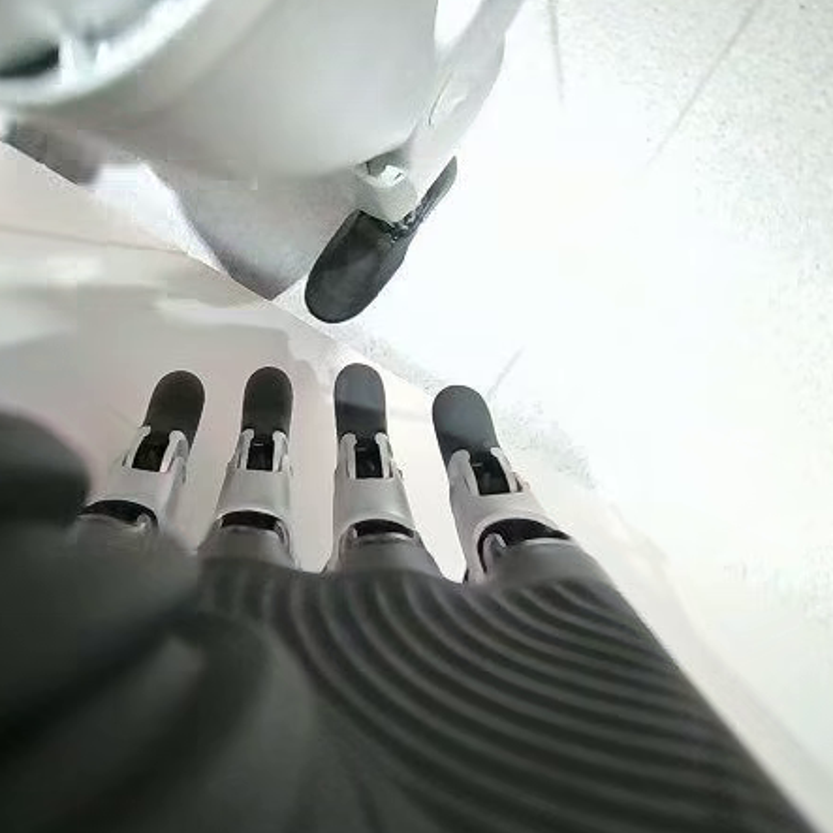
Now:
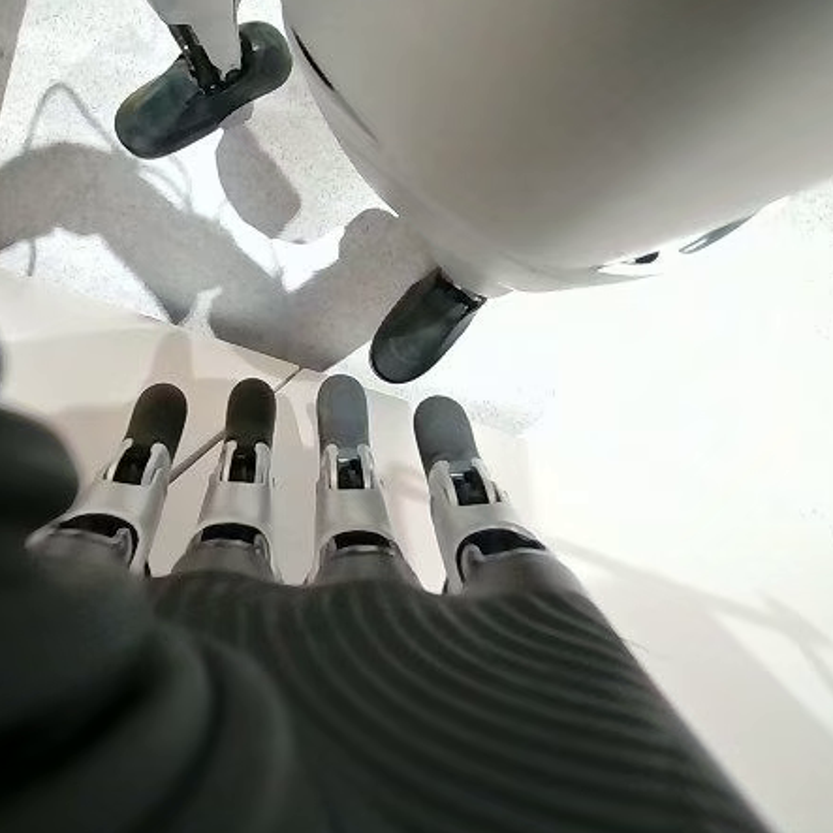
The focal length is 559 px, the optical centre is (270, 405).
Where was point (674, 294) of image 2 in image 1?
[578, 279]
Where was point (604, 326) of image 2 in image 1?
[502, 297]
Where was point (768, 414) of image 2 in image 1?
[639, 422]
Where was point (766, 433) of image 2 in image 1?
[633, 440]
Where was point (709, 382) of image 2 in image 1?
[590, 377]
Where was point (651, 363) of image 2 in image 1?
[539, 345]
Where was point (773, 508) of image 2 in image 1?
[622, 516]
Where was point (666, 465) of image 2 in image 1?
[529, 451]
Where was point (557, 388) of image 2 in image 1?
[443, 350]
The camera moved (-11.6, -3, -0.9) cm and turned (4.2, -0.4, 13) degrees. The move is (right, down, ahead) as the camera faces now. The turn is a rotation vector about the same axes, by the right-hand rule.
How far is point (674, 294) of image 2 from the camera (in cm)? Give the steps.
Match in image 1: (578, 279)
Lens distortion: small
Without the rotation = (578, 279) rotated by (-4.2, 0.4, -13) degrees = (546, 256)
Shift in x = 546 - 674 = -128 px
Pixels from centre = 546 - 270 = 276 px
Depth = (focal length · move right - pixels from centre · move ahead) / shift = (559 · (-11.6) - 276 · (-0.9)) / (-128) = (-6484.4 - (-248.4)) / (-128) = -6236 / (-128) = 48.7 cm
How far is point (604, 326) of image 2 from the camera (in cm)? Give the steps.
Match in image 1: (502, 297)
Lens distortion: small
Without the rotation = (502, 297) rotated by (-4.2, 0.4, -13) degrees = (478, 289)
Shift in x = 478 - 604 = -126 px
Pixels from centre = 478 - 270 = 208 px
Depth = (focal length · move right - pixels from centre · move ahead) / shift = (559 · (-11.6) - 208 · (-0.9)) / (-126) = (-6484.4 - (-187.2)) / (-126) = -6297.2 / (-126) = 50.0 cm
